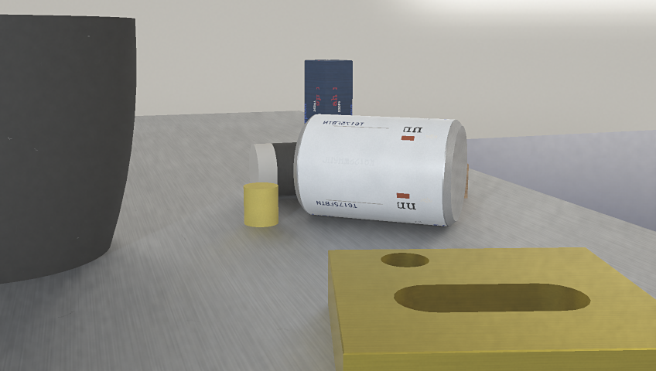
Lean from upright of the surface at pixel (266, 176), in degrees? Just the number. 3
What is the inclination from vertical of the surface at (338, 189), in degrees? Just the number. 15
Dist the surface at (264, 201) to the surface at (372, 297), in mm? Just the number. 225
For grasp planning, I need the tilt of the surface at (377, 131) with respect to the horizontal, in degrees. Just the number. 36
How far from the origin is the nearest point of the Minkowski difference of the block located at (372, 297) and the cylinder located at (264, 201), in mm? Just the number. 155
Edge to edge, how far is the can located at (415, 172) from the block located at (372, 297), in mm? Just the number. 117
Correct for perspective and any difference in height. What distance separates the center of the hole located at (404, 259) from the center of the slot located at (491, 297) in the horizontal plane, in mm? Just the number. 58
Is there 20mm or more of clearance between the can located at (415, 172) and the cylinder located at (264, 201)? no
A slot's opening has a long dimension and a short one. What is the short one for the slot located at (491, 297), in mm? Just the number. 32
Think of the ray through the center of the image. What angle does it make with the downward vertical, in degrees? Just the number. 78
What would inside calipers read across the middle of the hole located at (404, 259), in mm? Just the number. 23
